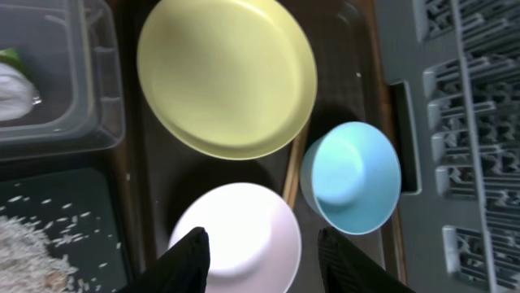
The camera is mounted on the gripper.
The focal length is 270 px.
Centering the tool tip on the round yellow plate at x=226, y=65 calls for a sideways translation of 38 mm left.
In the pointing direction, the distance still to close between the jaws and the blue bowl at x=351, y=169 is 212 mm.
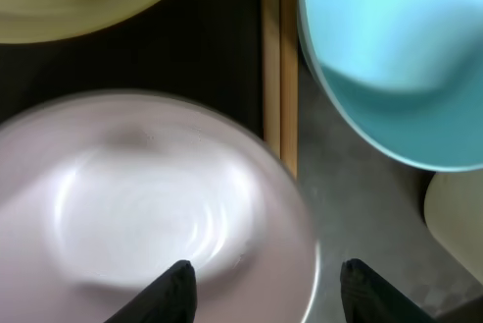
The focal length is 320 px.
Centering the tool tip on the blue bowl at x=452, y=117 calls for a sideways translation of 78 mm right.
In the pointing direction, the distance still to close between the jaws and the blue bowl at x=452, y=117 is 56 mm.
